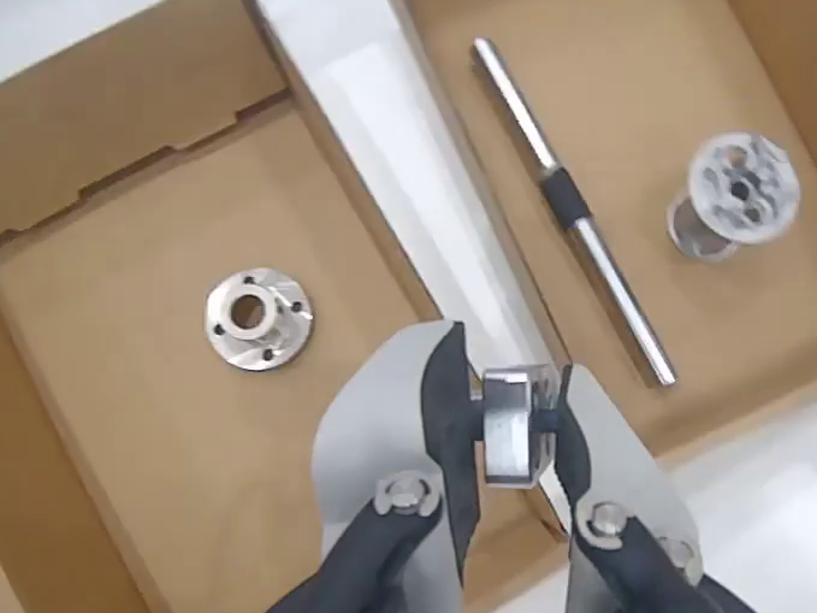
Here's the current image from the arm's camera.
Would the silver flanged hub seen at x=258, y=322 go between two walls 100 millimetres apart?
Yes
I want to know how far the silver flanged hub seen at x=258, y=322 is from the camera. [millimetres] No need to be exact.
~313 millimetres
